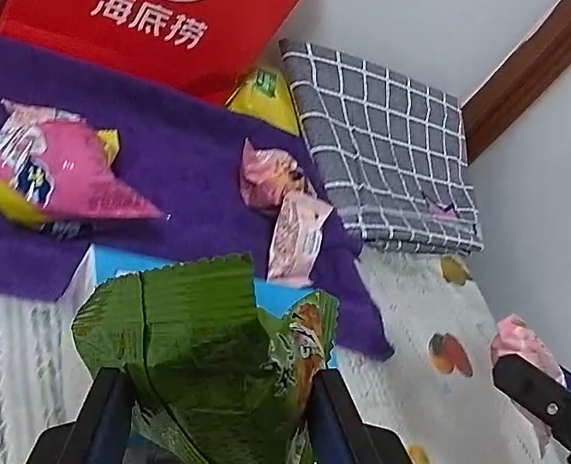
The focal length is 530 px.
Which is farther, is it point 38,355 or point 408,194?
point 408,194

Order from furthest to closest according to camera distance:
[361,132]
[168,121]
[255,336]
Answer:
1. [361,132]
2. [168,121]
3. [255,336]

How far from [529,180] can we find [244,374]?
770 millimetres

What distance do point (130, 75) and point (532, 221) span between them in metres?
0.618

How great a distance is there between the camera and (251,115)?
0.499 m

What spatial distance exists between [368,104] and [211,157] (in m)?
0.238

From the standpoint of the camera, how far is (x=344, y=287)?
1.383ft

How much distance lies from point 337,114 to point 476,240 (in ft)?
0.929

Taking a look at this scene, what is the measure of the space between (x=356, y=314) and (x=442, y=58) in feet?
1.532

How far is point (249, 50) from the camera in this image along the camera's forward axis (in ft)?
1.462

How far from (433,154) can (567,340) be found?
33.5 centimetres

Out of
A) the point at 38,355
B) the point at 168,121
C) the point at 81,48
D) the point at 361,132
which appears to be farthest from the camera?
the point at 361,132

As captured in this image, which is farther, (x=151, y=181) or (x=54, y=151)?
(x=151, y=181)

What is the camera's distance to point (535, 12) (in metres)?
0.684

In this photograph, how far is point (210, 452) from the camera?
107 mm

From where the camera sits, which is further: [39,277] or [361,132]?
[361,132]

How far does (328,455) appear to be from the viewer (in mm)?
94

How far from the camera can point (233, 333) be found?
0.326 feet

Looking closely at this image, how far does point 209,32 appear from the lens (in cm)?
41.5

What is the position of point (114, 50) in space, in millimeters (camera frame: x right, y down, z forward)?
(-138, -152, 400)

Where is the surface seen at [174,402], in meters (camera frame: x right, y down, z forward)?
(-0.023, 0.036, 0.105)

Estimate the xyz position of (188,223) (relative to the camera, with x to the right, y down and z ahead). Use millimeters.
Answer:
(-73, -7, 395)

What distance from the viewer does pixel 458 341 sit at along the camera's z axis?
543 mm
